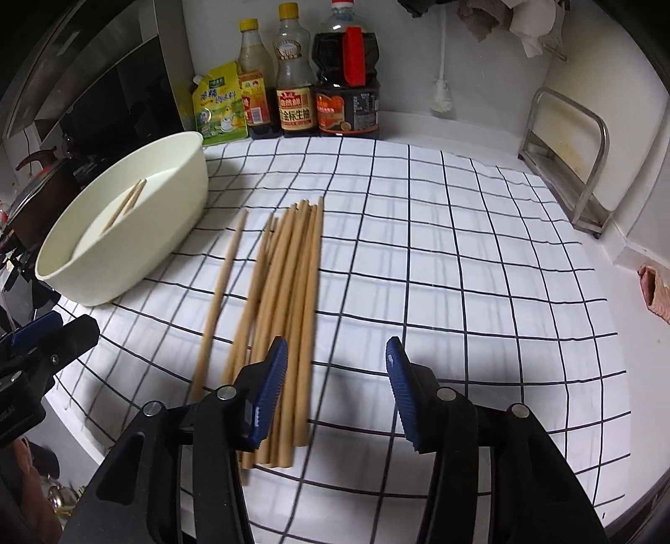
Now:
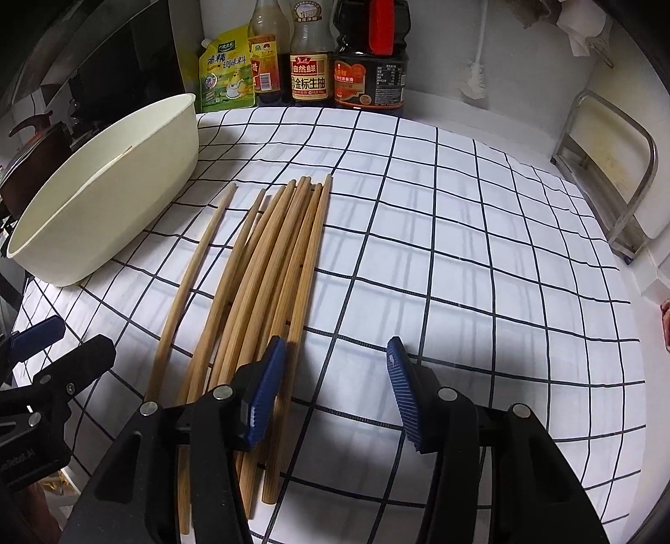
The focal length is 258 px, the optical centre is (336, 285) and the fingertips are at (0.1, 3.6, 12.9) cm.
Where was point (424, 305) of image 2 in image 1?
[404, 290]
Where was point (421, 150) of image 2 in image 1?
[396, 167]
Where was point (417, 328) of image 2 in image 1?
[401, 311]
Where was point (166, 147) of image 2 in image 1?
[187, 181]
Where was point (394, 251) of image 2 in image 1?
[379, 252]
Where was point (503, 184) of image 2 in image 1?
[469, 186]
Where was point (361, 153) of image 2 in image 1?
[346, 175]
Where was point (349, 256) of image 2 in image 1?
[344, 258]
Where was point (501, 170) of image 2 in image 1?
[467, 174]
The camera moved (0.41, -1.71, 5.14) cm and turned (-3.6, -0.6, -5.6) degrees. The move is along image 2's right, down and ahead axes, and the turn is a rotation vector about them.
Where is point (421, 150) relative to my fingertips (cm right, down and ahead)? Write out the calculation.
Match in image 1: (396, 167)
Lens distortion: too large to triangulate
Depth ~ 23.8 cm
Right of the camera ~ 9.1 cm
Down from the camera ~ -14.5 cm
Offset = (right, down, depth) - fingertips = (9.1, -14.5, 23.8) - (0.1, 3.6, 12.9) = (9.0, -18.1, 10.9) cm
Between the fingers? no
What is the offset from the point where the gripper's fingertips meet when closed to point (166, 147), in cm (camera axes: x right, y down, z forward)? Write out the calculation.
Match in image 1: (187, 181)
Lens distortion: too large to triangulate
Depth ~ 15.7 cm
Right of the camera ~ -14.1 cm
Down from the camera ~ -11.6 cm
Offset = (right, down, depth) - fingertips = (-14.1, -11.6, 15.7) - (0.1, 3.6, 12.9) = (-14.2, -15.2, 2.8) cm
Between the fingers? no
